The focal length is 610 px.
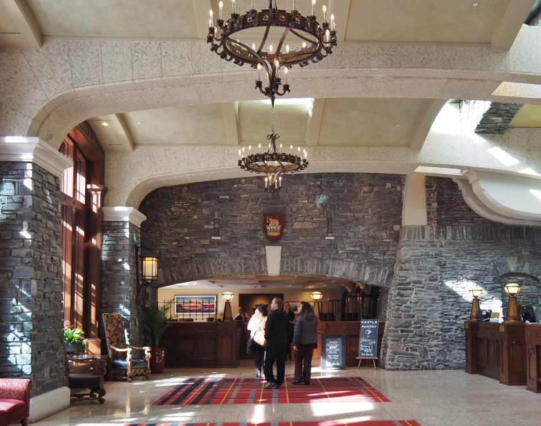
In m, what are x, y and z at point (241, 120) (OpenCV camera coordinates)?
(-0.52, -1.64, 10.92)

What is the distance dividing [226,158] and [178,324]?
13.6 ft

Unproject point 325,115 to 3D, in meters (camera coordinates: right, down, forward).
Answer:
(0.94, -1.66, 10.48)

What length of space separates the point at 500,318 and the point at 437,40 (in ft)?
22.4

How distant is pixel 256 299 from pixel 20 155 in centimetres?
1809

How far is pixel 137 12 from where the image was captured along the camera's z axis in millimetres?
6868

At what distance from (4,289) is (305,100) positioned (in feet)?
18.9

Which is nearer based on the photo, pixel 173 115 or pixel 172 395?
pixel 172 395

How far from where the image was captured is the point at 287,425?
6.43m

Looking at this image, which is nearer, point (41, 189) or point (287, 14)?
point (287, 14)

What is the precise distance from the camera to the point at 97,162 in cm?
1121

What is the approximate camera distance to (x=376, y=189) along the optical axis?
45.0 feet

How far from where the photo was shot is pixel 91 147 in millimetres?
10531

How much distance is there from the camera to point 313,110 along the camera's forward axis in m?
10.2

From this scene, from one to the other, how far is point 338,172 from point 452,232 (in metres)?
2.83

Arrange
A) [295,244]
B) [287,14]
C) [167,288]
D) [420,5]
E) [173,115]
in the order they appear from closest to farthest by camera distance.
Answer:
[287,14] → [420,5] → [173,115] → [295,244] → [167,288]

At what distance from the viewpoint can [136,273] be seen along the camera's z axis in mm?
12094

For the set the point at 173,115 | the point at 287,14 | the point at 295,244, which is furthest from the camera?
the point at 295,244

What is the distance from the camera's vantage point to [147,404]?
8.01 meters

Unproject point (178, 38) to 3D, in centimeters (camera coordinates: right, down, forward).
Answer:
(-110, -207, 730)

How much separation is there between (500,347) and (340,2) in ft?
22.7

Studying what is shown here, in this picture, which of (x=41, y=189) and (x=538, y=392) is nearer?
(x=41, y=189)

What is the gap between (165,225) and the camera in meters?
13.4
